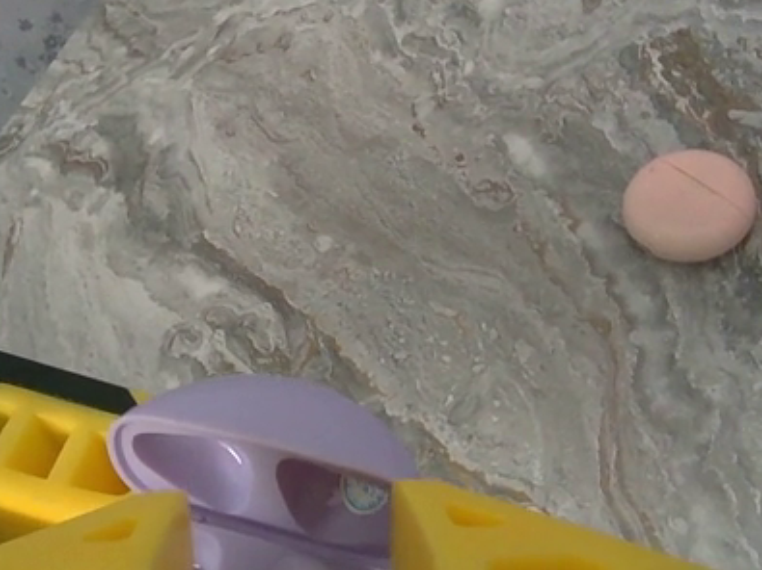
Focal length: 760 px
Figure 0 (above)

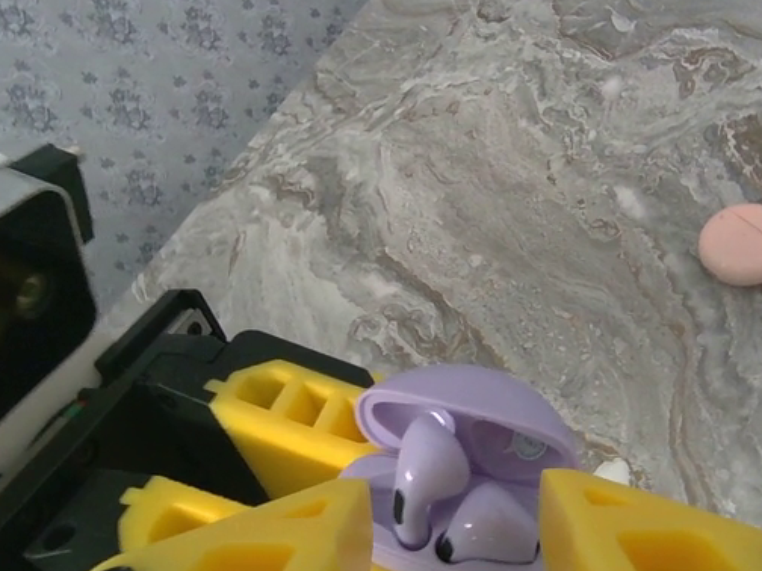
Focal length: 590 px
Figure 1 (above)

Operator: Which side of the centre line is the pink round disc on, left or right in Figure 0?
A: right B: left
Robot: A
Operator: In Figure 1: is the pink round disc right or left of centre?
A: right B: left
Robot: A
